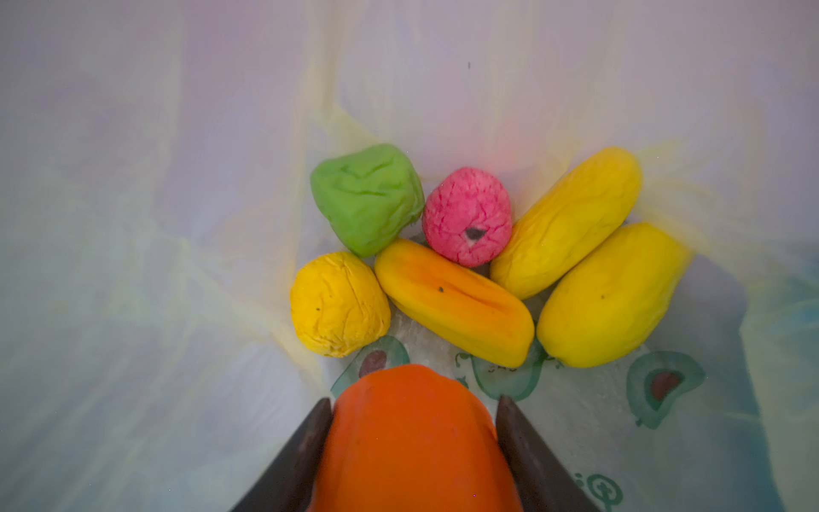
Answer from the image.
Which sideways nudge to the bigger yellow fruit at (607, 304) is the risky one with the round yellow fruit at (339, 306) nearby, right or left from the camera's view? Left
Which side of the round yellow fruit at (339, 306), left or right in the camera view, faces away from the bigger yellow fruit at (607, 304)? Left
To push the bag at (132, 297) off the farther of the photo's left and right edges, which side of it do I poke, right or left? Left
